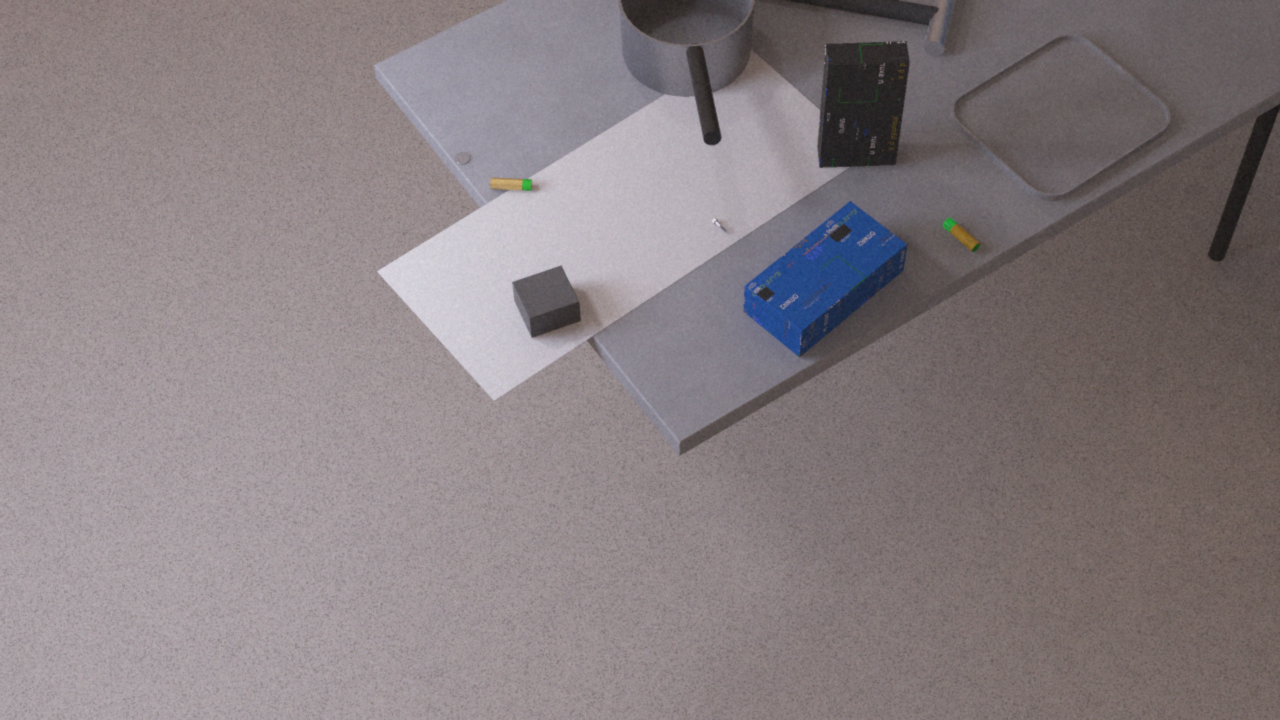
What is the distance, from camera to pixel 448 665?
297.8cm

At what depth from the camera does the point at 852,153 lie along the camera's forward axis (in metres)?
2.435

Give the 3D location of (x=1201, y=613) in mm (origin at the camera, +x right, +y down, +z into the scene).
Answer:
(841, 380, 3004)

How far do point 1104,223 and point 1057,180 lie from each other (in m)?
1.023

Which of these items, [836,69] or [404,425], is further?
[404,425]

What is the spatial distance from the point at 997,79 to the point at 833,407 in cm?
82.6

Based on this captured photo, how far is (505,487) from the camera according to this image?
3148 mm

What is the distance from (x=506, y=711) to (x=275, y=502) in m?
0.518

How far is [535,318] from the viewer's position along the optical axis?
229.4cm

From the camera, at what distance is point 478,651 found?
2.990 meters

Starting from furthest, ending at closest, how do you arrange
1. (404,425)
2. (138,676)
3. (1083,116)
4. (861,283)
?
1. (404,425)
2. (138,676)
3. (1083,116)
4. (861,283)

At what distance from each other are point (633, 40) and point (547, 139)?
6.39 inches

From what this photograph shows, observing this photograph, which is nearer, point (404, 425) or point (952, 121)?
point (952, 121)

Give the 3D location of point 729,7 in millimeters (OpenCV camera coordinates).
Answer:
(116, -455, 2590)

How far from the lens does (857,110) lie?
237.0 centimetres

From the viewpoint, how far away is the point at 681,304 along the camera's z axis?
2347 millimetres

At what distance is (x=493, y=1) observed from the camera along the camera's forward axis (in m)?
3.736
